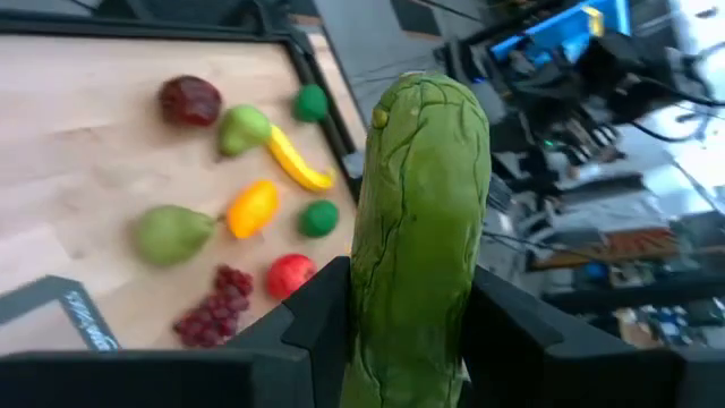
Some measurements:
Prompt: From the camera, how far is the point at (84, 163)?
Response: ~0.43 metres

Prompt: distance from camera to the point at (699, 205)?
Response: ~4.29 metres

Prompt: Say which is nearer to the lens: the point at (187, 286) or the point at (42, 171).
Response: The point at (42, 171)

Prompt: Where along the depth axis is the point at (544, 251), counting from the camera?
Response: ~3.93 metres

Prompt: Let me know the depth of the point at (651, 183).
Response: ~4.61 metres

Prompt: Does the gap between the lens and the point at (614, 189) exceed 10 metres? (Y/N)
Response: N

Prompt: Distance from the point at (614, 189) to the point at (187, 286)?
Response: ~5.64 metres

